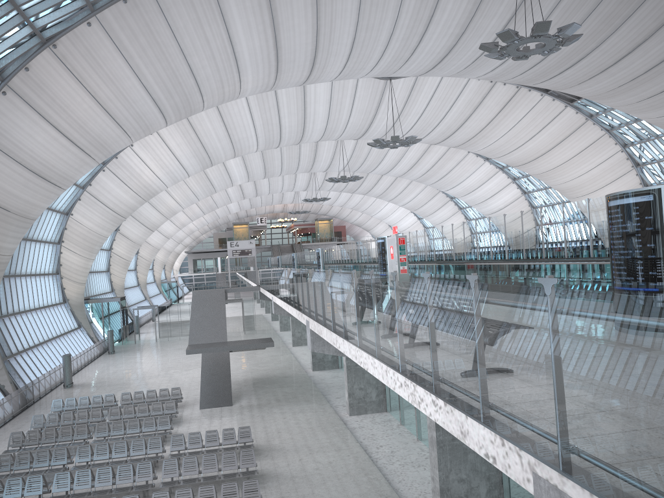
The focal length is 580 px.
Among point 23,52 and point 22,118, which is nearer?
point 23,52

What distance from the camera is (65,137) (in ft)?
84.5

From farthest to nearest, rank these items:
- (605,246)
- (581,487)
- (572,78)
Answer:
(572,78)
(605,246)
(581,487)

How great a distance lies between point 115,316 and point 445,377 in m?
49.1

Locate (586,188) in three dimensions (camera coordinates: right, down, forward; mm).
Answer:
(23240, -5536, 52509)

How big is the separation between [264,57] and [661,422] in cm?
2770

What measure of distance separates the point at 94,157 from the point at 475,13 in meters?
20.0

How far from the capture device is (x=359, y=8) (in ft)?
85.9

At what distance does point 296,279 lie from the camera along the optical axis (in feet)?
47.7

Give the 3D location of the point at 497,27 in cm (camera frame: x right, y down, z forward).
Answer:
(837, -1123, 2916)

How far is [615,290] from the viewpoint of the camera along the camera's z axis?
2.59 meters

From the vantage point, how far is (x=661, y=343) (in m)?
2.33

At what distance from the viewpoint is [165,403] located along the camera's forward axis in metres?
23.3

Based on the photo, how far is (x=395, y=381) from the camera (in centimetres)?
622

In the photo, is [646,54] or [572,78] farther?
[572,78]

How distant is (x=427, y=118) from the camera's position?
47.6 metres

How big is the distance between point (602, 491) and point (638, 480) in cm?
30

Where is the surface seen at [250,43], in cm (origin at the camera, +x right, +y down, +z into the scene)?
(-374, -944, 2646)

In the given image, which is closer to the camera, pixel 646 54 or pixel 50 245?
pixel 646 54

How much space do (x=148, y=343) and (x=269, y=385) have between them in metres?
23.4

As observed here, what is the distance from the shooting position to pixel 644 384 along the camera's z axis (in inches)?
96.2

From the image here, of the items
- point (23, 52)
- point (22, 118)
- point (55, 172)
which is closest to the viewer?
point (23, 52)

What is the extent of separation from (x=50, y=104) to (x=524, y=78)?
87.1ft
